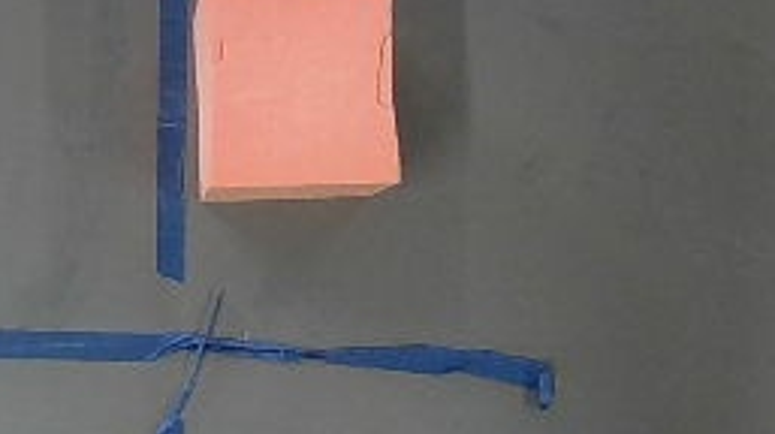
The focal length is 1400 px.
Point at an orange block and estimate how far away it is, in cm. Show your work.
Location: (297, 52)
Edge pixels: (199, 93), (389, 85)
Span in pixels = √((389 - 199)² + (93 - 85)²) = 190 px
True span ≈ 5.8 cm
Distance = focal length × true span / span in pixels = 1400 × 5.8 / 190 = 42.7 cm
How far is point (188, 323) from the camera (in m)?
0.49
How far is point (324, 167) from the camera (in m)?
0.43
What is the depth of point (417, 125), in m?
0.48
